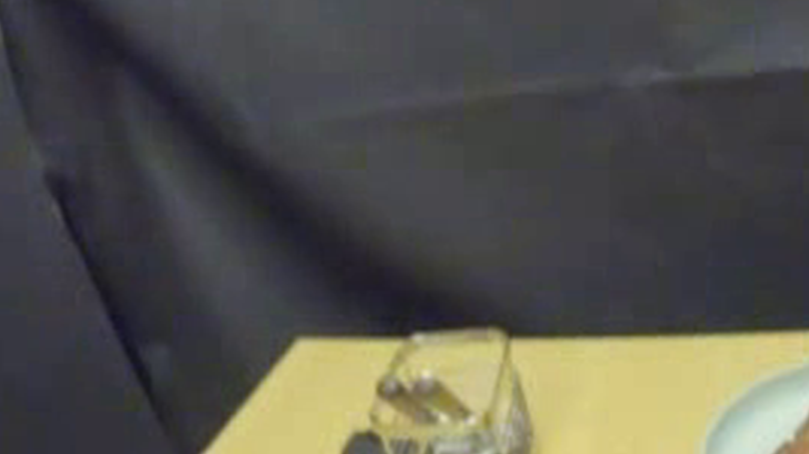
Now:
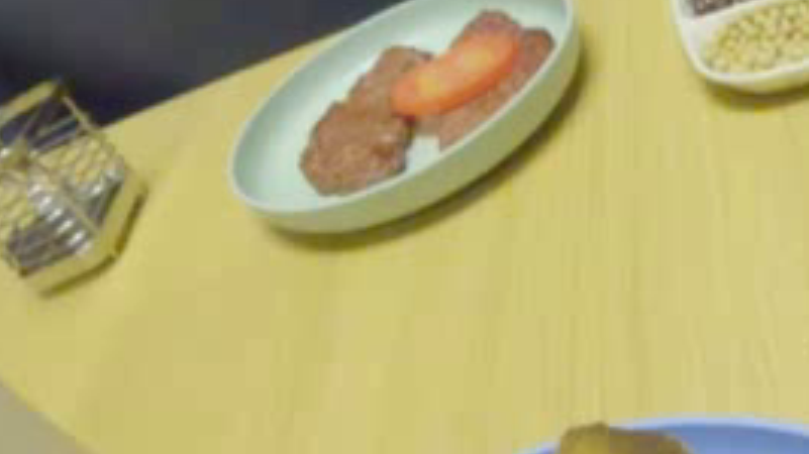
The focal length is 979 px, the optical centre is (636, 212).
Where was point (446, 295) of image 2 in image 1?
out of view
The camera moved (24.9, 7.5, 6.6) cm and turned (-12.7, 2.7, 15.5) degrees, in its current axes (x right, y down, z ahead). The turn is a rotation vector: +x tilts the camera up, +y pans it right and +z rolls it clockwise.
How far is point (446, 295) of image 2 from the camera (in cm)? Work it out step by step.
In image 1: out of view, so can't triangulate
Estimated depth ≈ 37.8 cm
